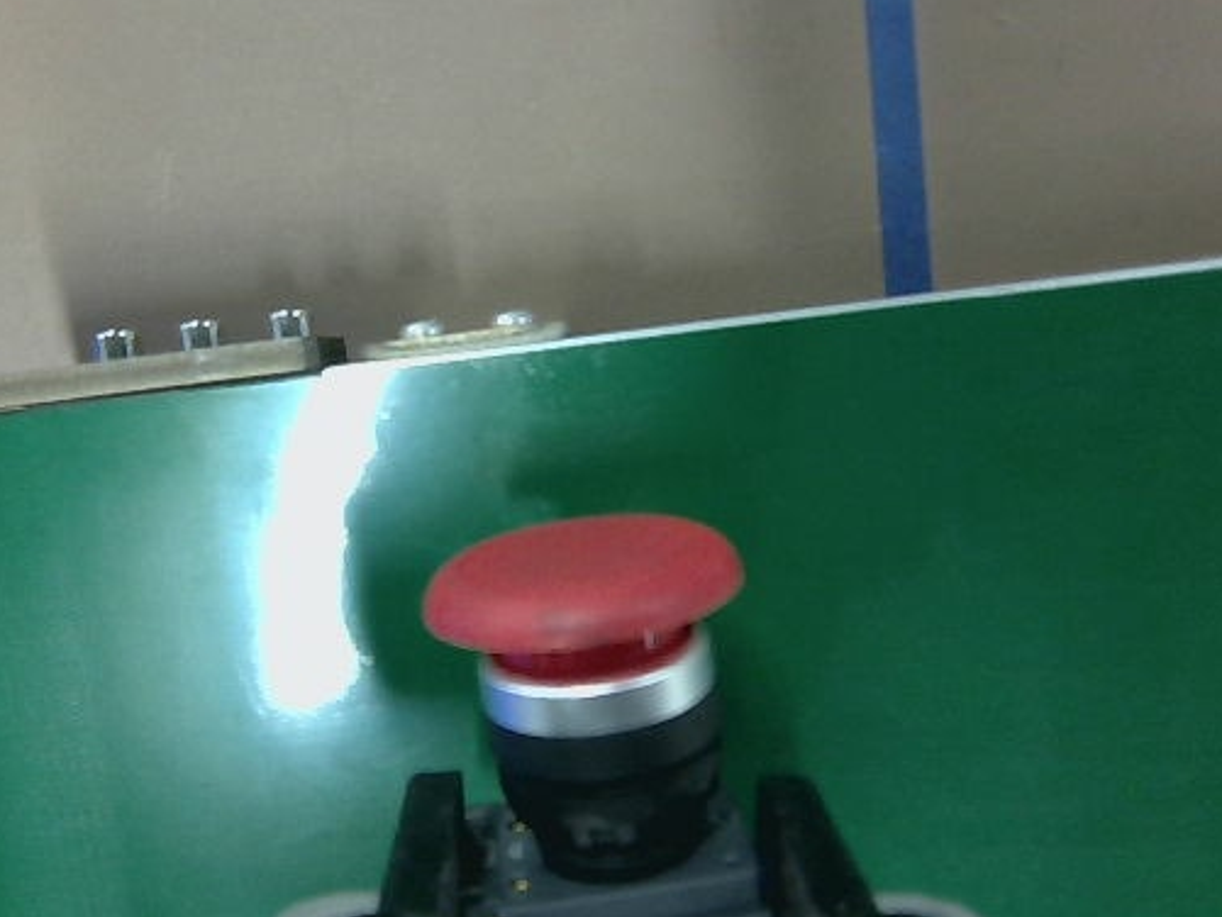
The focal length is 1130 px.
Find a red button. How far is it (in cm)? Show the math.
Pixel: (567, 586)
Opposite edges: (427, 589), (741, 579)
Span in the image = √((741 − 427)² + (589 − 579)²) = 314 px
Actual span ≈ 4.1 cm
Distance from the camera = focal length × actual span ÷ span in the image = 1130 × 4.1 ÷ 314 = 14.8 cm
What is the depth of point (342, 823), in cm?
18.5
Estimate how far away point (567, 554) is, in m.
0.149
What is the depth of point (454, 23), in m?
0.240
